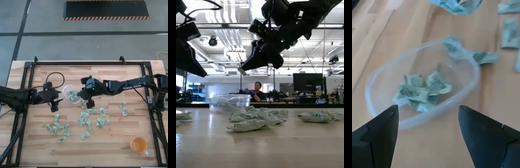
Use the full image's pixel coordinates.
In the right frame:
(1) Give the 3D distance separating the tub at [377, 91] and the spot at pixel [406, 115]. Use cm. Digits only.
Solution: 7.0
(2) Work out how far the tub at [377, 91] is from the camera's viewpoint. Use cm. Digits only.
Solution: 24.3
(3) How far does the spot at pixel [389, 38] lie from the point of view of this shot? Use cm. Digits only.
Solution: 30.5
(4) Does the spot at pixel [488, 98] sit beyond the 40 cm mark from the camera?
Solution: no
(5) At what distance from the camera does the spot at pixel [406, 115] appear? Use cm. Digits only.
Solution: 21.7
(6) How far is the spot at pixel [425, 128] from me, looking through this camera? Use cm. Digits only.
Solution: 20.5
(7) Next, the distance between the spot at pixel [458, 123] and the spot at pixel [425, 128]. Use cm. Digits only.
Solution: 4.3
